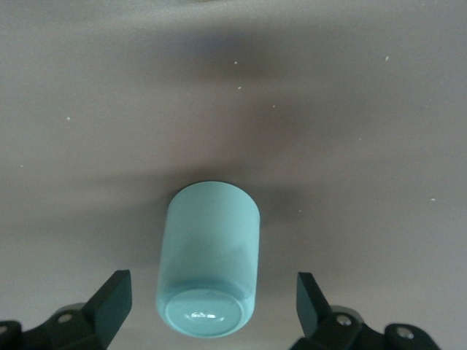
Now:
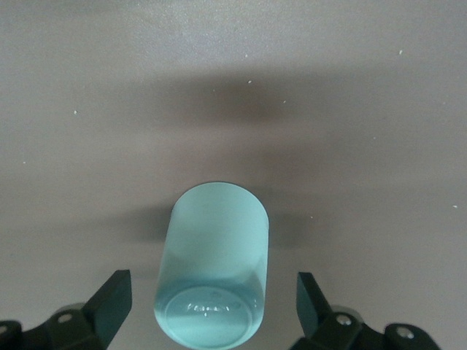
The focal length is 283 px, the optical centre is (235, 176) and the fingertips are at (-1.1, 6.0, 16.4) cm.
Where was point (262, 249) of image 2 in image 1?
[253, 248]
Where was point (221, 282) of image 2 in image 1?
[215, 283]
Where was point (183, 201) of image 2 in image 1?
[177, 202]
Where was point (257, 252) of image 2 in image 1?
[249, 252]
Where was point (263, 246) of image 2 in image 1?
[254, 245]
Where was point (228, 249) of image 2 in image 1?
[221, 251]
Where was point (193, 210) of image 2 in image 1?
[187, 212]
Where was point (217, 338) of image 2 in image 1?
[213, 328]
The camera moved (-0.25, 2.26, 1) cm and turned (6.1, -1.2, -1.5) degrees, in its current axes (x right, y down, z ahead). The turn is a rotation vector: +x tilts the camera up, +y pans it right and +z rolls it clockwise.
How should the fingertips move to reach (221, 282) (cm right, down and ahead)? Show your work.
Match in image 1: (215, 283)
Lens distortion: small
Corrected for the turn = (215, 283) rotated by (-6.1, 1.2, 1.5) degrees = (217, 318)
Shift in y = 318 - 282 = 36 px
Pixels from centre = 318 - 176 = 142 px
Depth = (focal length * move down - pixels from centre * move ahead) / shift = (283 * 2.26 - 142 * 1) / 36 = (639.58 - 142) / 36 = 497.58 / 36 = 13.8 cm
Right of the camera = (x - centre x) * depth / focal length = (221 - 235) * 13.8 / 283 = -0.7 cm
Down from the camera = (y - centre y) * depth / focal length = (282 - 176) * 13.8 / 283 = 5.2 cm
Offset = (right, down, depth) - fingertips = (-0.7, 5.2, 13.8) - (-1.1, 6.0, 16.4) = (0.4, -0.8, -2.6) cm
Would the fingertips close on that exact spot? maybe
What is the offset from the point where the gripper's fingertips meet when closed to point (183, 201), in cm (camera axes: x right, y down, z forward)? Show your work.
Match in image 1: (177, 202)
Lens distortion: small
Corrected for the turn = (177, 202) rotated by (-6.1, 1.2, 1.5) degrees = (181, 231)
Shift in y = 231 - 201 = 30 px
Pixels from centre = 231 - 176 = 55 px
Depth = (focal length * move down - pixels from centre * move ahead) / shift = (283 * 2.26 - 55 * 1) / 30 = (639.58 - 55) / 30 = 584.58 / 30 = 19.5 cm
Right of the camera = (x - centre x) * depth / focal length = (183 - 235) * 19.5 / 283 = -3.6 cm
Down from the camera = (y - centre y) * depth / focal length = (201 - 176) * 19.5 / 283 = 1.7 cm
Offset = (right, down, depth) - fingertips = (-3.6, 1.7, 19.5) - (-1.1, 6.0, 16.4) = (-2.5, -4.3, 3.1) cm
Would the fingertips close on that exact spot? no
